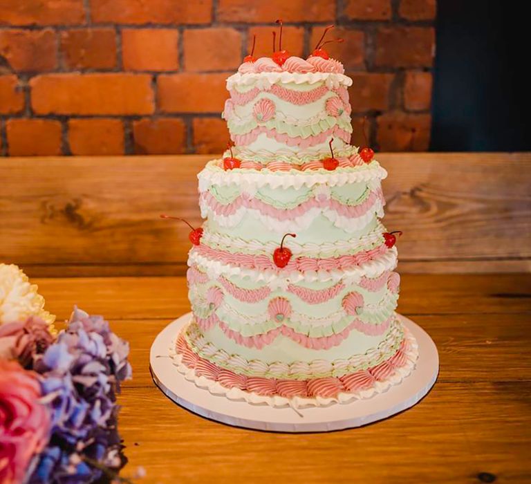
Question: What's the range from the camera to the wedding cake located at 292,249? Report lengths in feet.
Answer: 3.4 ft.

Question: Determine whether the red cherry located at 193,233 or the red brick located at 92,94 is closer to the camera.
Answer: The red cherry.

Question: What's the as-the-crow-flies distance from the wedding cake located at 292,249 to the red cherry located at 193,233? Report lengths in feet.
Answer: 0.5 ft.

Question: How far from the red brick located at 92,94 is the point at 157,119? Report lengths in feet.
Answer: 0.4 ft.

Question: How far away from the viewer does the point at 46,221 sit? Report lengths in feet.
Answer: 4.9 ft.

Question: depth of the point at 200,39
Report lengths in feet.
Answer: 4.7 ft.

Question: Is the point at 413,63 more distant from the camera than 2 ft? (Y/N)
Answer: Y.

